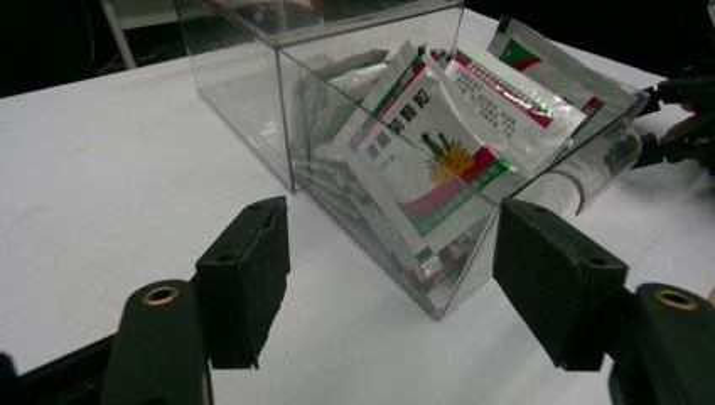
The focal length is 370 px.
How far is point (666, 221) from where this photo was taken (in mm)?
337

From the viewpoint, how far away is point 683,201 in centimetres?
35.4
